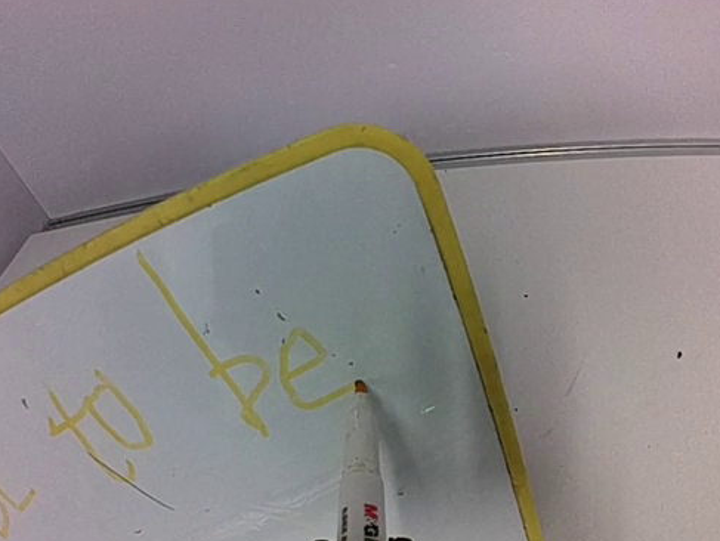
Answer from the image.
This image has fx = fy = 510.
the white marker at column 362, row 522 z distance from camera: 89 mm.
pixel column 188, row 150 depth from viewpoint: 620 mm.
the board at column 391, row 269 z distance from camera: 119 mm.
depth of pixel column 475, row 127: 527 mm.
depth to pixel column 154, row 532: 143 mm.
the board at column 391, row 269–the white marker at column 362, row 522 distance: 57 mm.
